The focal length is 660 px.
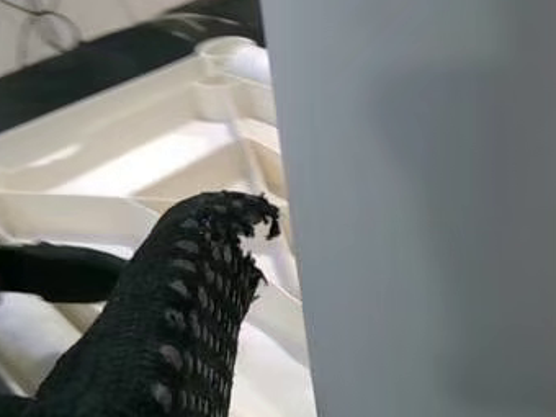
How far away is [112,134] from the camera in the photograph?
53.7cm

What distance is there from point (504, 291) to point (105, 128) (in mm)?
515

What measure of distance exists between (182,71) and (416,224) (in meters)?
0.56

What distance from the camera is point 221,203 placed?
0.308 ft

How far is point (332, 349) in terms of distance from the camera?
0.06 metres

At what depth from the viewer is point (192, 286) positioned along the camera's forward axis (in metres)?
0.07

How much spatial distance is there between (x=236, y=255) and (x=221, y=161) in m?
0.39

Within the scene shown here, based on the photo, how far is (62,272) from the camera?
0.916 ft

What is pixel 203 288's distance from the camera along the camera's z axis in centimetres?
7.5

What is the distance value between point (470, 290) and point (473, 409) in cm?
1.2

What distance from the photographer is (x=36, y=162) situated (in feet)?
1.66

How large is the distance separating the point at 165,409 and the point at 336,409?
17mm

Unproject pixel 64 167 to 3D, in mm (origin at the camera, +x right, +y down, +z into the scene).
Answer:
(-157, -31, 506)

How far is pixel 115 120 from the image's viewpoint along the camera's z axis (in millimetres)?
547

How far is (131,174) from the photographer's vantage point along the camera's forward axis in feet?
1.62

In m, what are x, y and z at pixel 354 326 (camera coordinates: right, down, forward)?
(0.007, 0.011, 0.061)

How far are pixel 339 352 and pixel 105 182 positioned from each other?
444 millimetres

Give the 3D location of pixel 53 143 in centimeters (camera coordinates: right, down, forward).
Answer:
(-17.3, -5.1, 53.1)
